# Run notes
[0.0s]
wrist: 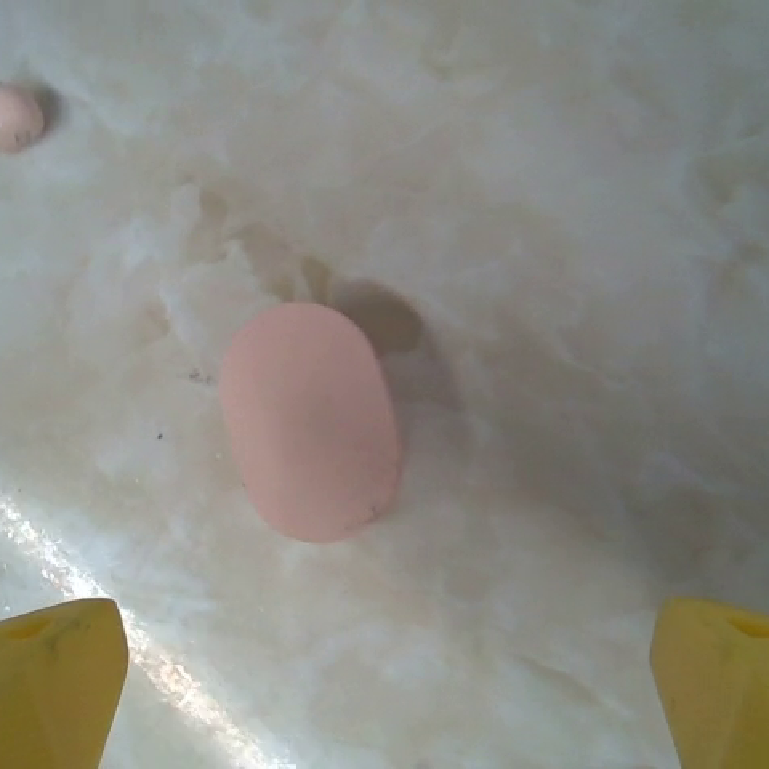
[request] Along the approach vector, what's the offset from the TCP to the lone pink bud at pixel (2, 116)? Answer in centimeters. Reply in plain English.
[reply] Depth-wise, along the approach, the lone pink bud at pixel (2, 116) lies in front of the fingers by 12.3 cm.
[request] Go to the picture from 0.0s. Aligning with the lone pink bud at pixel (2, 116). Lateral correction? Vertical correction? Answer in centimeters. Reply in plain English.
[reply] Centering the claw on the lone pink bud at pixel (2, 116) means moving it 10.8 cm left and 6.6 cm up.
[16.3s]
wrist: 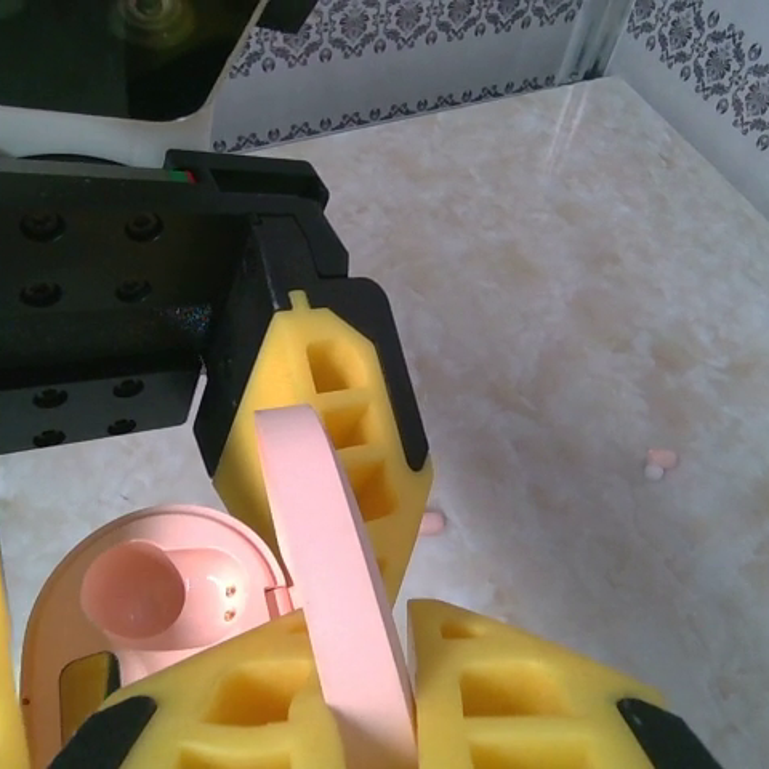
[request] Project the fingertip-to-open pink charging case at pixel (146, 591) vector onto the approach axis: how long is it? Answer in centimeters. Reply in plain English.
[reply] The gripper's remaining advance to be level with the open pink charging case at pixel (146, 591) is 0.8 cm.
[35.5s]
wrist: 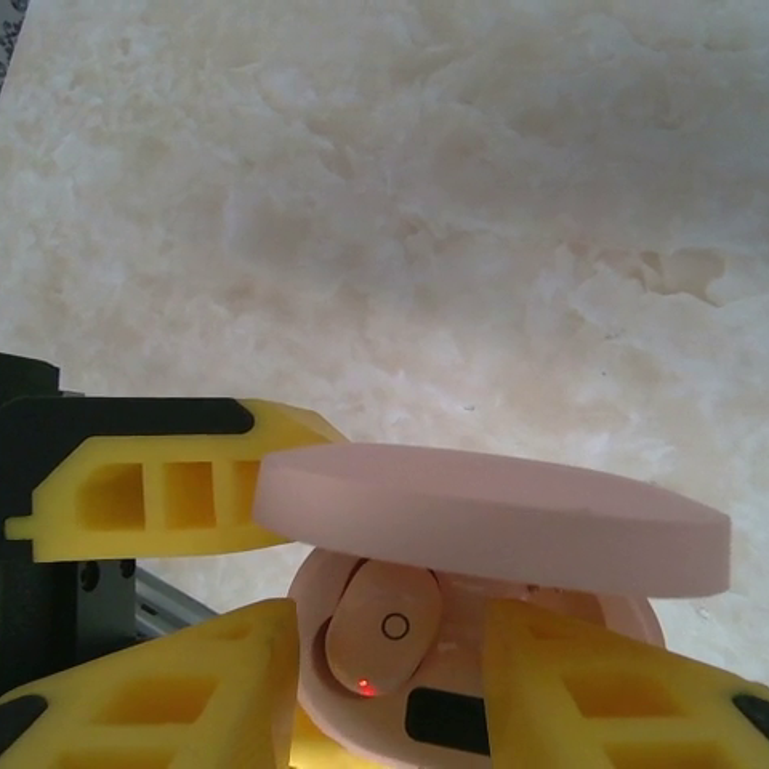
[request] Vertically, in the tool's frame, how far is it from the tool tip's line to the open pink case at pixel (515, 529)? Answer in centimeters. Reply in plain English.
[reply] In the tool frame, the up-or-down offset from the tool line to the open pink case at pixel (515, 529) is 3.1 cm up.
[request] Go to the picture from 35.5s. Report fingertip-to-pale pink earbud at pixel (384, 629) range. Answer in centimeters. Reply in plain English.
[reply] The gap from the gripper tips to the pale pink earbud at pixel (384, 629) is around 0.2 cm.
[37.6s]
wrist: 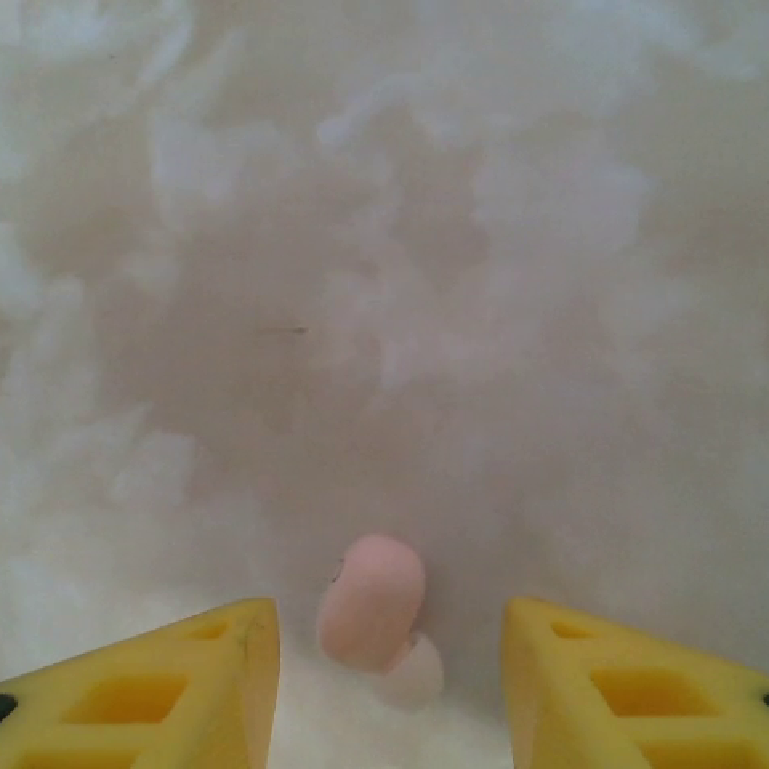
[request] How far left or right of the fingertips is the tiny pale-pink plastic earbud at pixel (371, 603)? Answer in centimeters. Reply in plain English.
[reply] The side offset from the fingertips to the tiny pale-pink plastic earbud at pixel (371, 603) works out to 0.3 cm left.
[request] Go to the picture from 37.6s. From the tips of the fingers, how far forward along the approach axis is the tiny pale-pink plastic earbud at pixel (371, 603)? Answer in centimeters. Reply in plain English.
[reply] Moving straight along its axis, the tool tip reaches the level of the tiny pale-pink plastic earbud at pixel (371, 603) after 0.8 cm.
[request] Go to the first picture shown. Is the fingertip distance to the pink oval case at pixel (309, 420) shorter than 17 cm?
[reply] yes
